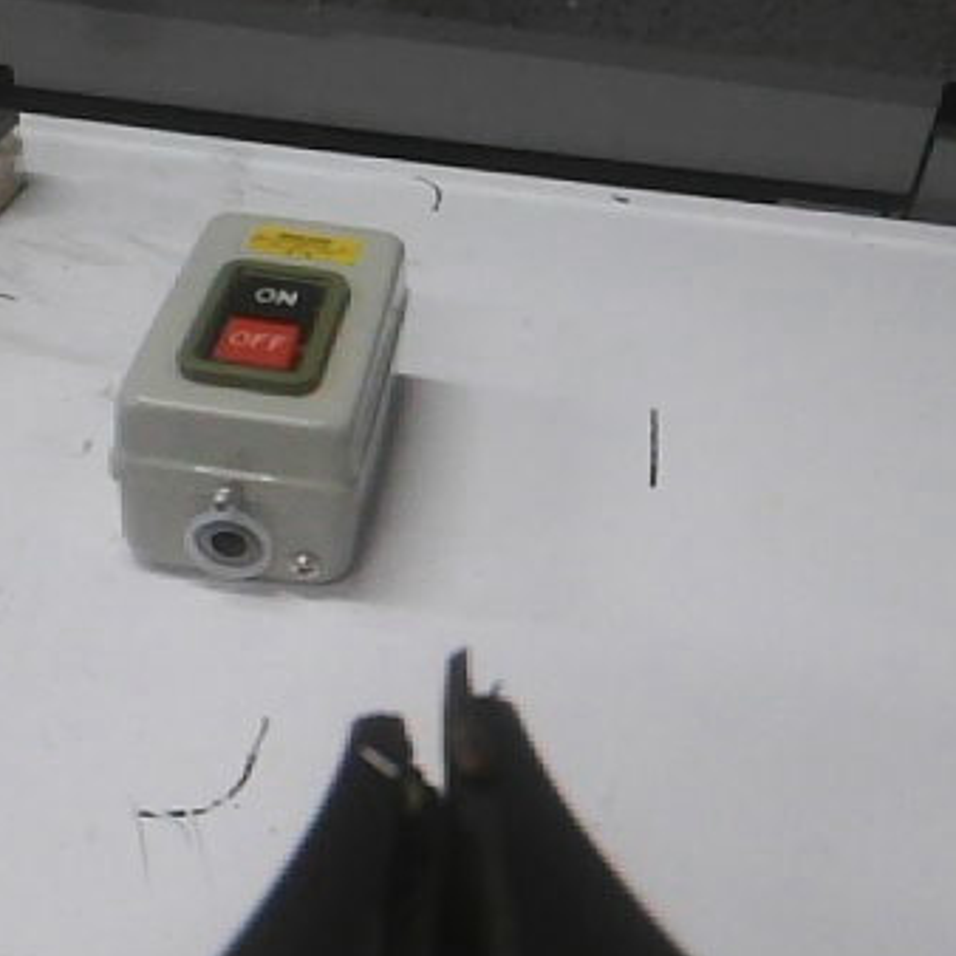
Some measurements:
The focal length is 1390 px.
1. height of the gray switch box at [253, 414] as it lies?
5.4 cm.
